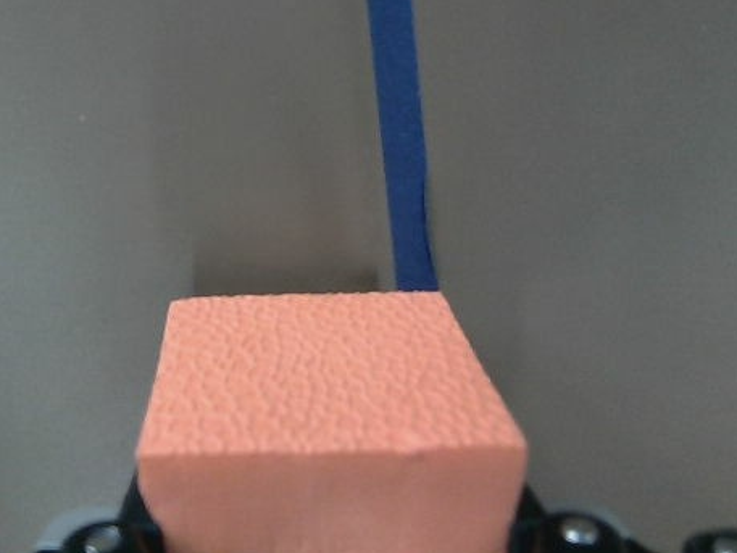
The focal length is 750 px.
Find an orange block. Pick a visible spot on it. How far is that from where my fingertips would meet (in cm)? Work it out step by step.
Where the fingertips would meet: pixel (315, 460), depth ≈ 16.0 cm
Orange block: pixel (329, 434), depth ≈ 11.4 cm
Forward = object depth - fingertip depth = 11.4 - 16.0 = -4.6 cm
Right of the fingertips ≈ -0.1 cm
Down from the fingertips ≈ -2.1 cm
Straight-line distance = √(forward² + right² + down²) = √((-4.6)² + (-0.1)² + (-2.1)²) = 5.1 cm
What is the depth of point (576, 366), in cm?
17.9
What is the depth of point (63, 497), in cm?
12.5
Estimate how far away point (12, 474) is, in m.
0.184
